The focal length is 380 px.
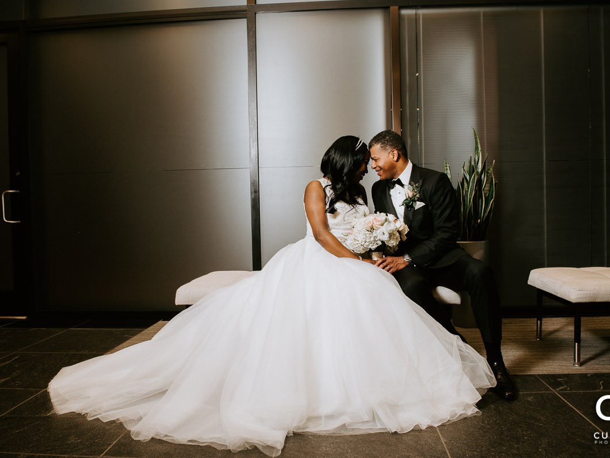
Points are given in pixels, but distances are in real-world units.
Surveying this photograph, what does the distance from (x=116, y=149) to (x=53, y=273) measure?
4.48 ft

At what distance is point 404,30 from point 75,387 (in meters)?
3.57

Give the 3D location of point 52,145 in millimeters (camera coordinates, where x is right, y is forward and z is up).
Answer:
(-2435, 3795, 806)

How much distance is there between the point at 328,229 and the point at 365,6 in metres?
2.30

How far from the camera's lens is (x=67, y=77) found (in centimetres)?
376

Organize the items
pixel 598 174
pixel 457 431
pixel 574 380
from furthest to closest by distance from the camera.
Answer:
pixel 598 174 > pixel 574 380 > pixel 457 431

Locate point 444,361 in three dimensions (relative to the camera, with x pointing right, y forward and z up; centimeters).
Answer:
(62, 169, -59)

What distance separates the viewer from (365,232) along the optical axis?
203 centimetres

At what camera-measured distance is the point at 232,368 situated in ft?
5.46

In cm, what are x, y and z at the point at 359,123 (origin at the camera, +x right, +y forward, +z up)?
(49, 343, 95)

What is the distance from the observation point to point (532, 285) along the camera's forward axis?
8.70ft

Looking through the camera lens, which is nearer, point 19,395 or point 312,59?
point 19,395

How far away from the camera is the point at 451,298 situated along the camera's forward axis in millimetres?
2202

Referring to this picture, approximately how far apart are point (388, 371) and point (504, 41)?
318 centimetres

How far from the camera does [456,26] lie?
3.37m

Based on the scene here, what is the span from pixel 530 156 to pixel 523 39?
104 centimetres

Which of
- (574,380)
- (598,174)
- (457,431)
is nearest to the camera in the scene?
(457,431)

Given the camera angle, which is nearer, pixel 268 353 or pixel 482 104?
pixel 268 353

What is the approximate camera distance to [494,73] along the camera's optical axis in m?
3.35

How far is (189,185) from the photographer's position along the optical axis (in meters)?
3.65

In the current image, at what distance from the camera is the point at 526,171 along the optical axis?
11.1 ft

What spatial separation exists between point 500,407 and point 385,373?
0.65 m

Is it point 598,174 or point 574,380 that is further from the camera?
point 598,174
